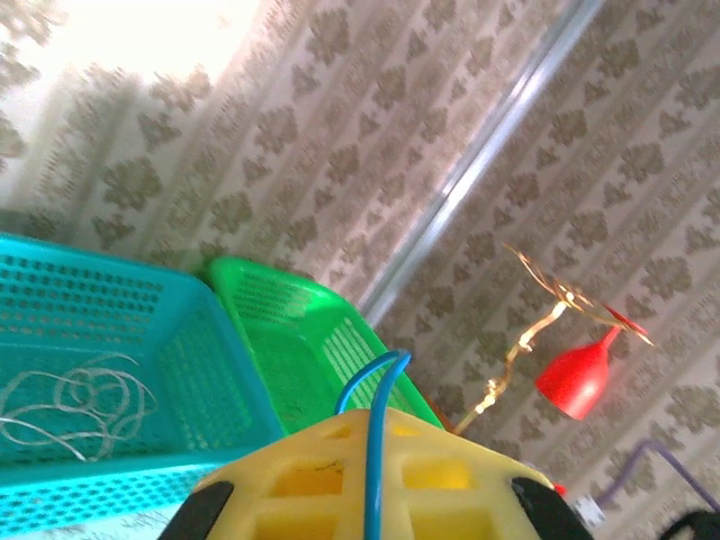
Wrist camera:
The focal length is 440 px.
Quick one: depth of pixel (15, 251)? Round it. Approximately 40 centimeters
Quick one: depth of pixel (269, 255)? Round it. Approximately 72 centimeters
Quick one: depth of pixel (495, 114)? Round it. Approximately 85 centimeters
Quick one: depth of pixel (546, 442)? Round it. Approximately 74 centimeters
Quick one: depth of pixel (312, 432)? Round it. Approximately 8 centimeters
